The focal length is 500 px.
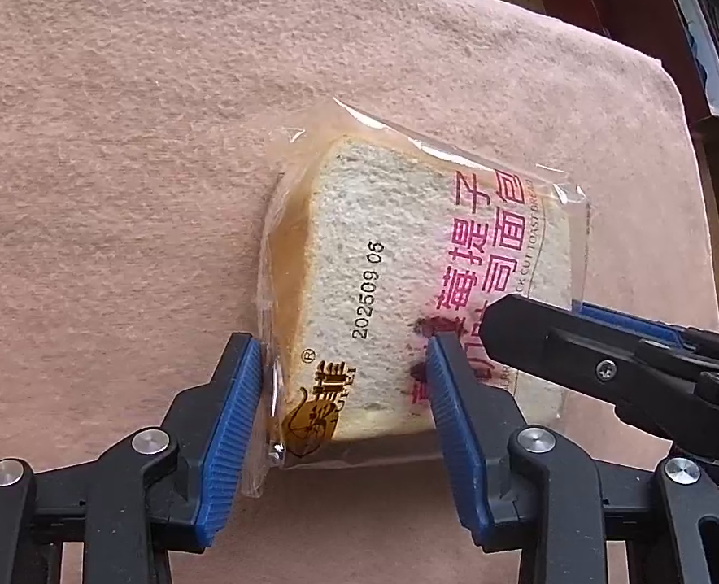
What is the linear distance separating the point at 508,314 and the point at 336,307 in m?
0.04

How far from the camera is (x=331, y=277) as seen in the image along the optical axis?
11.4cm

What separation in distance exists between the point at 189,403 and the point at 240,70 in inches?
4.33

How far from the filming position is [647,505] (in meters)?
0.07

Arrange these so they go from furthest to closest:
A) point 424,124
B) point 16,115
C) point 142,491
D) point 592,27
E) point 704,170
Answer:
point 704,170, point 592,27, point 424,124, point 16,115, point 142,491

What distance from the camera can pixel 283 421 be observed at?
109mm

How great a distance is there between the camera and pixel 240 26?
0.15 m

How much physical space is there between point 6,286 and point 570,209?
0.17 meters

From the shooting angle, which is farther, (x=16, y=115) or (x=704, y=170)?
(x=704, y=170)

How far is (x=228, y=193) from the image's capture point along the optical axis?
0.477ft

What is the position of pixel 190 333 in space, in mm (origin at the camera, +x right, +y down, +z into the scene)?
(-48, 13, 138)

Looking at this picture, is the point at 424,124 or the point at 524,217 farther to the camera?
the point at 424,124

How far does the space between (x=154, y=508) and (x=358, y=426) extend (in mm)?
57

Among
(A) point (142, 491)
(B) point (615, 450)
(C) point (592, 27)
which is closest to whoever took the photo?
(A) point (142, 491)

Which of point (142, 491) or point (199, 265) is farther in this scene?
point (199, 265)

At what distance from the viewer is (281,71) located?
0.508ft

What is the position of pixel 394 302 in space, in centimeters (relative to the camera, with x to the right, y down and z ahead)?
(0.8, 0.3, 12.0)

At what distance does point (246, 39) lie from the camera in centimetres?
14.9

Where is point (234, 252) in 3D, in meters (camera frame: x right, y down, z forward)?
(-0.037, -0.011, 0.146)

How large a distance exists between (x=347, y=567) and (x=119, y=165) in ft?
0.49

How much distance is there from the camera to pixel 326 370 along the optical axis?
0.11 meters

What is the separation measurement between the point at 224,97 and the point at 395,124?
0.06m

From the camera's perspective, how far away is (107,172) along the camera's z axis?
127mm
